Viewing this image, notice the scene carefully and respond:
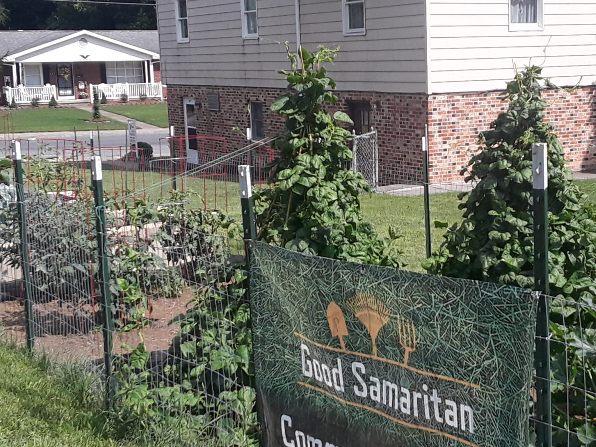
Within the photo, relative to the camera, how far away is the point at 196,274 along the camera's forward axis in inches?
240

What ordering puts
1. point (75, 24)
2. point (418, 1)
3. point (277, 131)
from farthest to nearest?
1. point (75, 24)
2. point (277, 131)
3. point (418, 1)

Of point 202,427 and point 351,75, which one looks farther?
point 351,75

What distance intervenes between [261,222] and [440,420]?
262 cm

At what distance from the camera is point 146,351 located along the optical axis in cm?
570

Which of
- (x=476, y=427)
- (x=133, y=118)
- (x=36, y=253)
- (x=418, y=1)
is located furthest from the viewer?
(x=133, y=118)

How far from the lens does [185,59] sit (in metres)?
26.2

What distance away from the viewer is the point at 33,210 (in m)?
8.12

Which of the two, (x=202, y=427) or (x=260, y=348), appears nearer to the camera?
(x=260, y=348)

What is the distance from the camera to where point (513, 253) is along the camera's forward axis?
5158 mm

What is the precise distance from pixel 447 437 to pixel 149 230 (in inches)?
236

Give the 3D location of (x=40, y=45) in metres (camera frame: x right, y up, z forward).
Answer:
(-14.49, 10.11, 52.87)

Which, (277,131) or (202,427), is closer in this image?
(202,427)

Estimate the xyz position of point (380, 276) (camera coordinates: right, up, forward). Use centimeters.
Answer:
(31, -19, 340)

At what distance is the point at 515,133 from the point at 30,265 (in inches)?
156

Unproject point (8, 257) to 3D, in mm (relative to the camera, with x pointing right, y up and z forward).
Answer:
(-2694, -313, 8864)

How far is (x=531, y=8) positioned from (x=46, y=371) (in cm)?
1489

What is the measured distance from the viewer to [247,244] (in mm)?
4323

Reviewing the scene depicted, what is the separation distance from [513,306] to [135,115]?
4518 centimetres

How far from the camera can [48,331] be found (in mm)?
7816

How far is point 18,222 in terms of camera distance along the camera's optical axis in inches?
316

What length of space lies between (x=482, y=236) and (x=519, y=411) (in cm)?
246

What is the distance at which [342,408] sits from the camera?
3.69m
